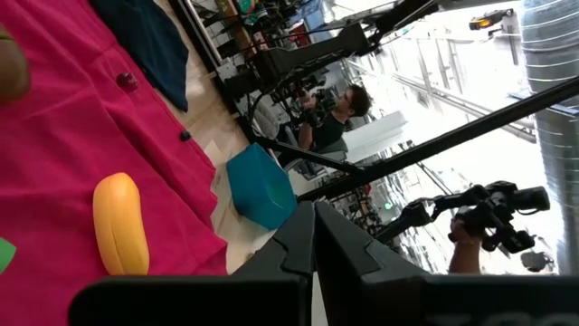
### What's the straight-line gap from fingertip to the red cloth seen at (x=85, y=130)? (in centimeters) Roughly is fine. Spell it out.
twenty-five centimetres

